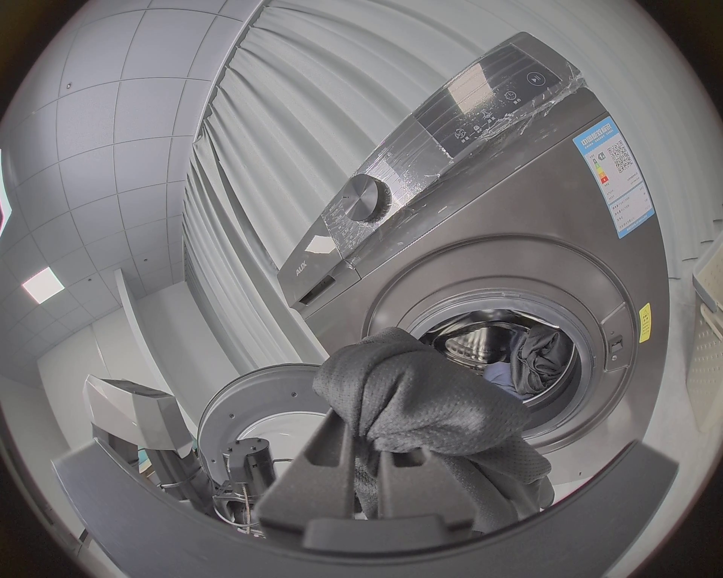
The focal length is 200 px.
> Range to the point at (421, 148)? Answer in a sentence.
The camera sees the point at (421, 148) at a depth of 18.2 cm.
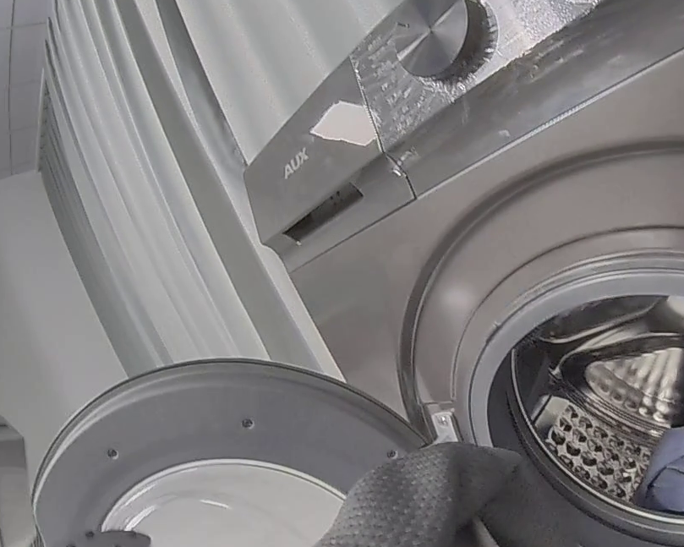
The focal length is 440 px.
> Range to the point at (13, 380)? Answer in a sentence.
The camera sees the point at (13, 380) at a depth of 335.7 cm.
